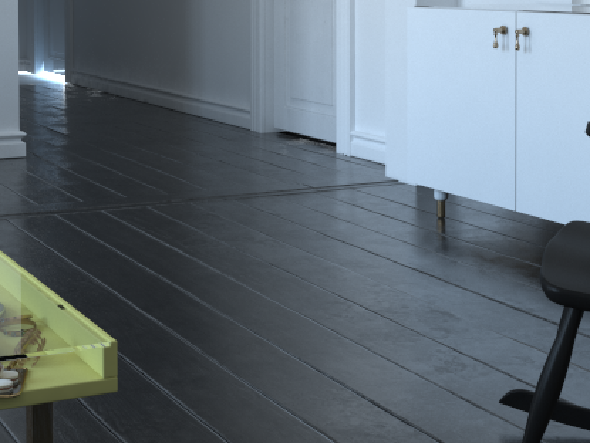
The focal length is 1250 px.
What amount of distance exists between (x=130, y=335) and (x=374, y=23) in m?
2.89

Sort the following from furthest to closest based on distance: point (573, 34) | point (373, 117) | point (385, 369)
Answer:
point (373, 117) → point (573, 34) → point (385, 369)

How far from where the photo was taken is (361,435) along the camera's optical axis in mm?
2423

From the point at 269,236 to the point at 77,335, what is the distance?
148 inches

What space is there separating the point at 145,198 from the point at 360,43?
1.47 metres

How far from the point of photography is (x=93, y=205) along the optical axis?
4.59m

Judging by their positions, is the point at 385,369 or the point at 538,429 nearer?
the point at 538,429

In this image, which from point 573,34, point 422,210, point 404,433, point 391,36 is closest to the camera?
point 404,433

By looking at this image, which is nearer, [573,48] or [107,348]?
[107,348]

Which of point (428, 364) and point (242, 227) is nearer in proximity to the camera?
point (428, 364)

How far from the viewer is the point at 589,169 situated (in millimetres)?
3600

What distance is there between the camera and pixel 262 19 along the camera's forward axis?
21.3 feet

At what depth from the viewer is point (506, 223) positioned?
434 cm

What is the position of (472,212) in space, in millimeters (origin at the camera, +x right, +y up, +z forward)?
(627, 39, 4531)

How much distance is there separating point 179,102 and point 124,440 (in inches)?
210

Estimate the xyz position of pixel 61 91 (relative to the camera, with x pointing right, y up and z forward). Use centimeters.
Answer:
(-166, 92, 883)

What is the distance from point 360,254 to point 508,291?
1.86 feet

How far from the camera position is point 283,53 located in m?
6.48

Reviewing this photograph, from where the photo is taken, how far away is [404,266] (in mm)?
3731

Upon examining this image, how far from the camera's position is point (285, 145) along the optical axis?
6.17 m

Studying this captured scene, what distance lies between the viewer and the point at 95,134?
656 cm

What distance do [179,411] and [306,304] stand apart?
0.83 metres

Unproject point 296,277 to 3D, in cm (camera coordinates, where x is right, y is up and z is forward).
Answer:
(0, -15, 358)
